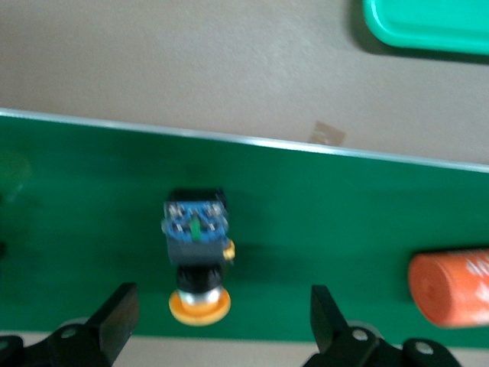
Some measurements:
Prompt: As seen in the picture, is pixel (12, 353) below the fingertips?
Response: yes

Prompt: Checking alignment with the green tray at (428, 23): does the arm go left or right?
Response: right

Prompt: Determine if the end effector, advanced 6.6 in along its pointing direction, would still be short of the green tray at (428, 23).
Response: no

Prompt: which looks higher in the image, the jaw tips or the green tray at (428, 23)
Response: the green tray at (428, 23)

